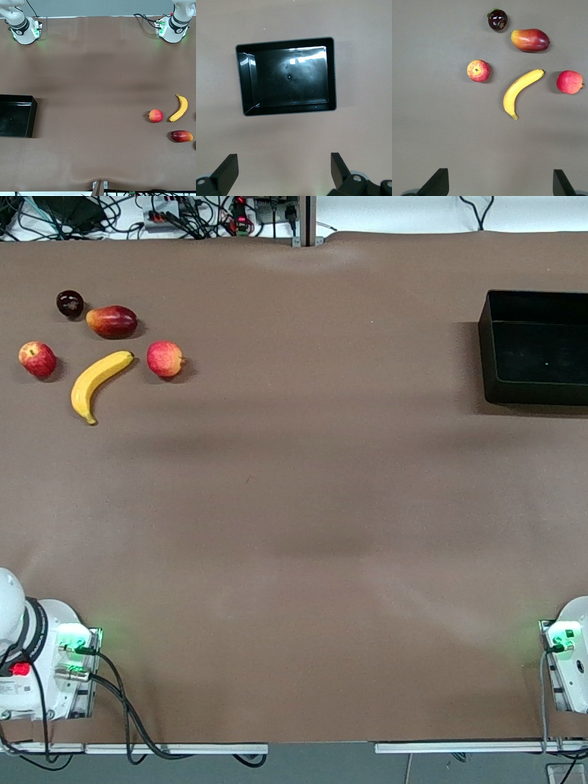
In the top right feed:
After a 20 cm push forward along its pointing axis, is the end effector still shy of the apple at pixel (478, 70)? yes
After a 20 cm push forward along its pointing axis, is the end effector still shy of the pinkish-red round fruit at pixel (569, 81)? yes
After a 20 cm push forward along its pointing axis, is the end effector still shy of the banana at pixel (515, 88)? yes
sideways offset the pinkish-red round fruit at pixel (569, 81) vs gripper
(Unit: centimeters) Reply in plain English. Taken left-right from the claw, the pinkish-red round fruit at pixel (569, 81) is located 18.6 cm to the right.
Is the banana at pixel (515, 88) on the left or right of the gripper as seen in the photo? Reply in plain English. Measured against the claw, the banana at pixel (515, 88) lies right.
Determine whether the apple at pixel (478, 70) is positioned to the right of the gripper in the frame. no
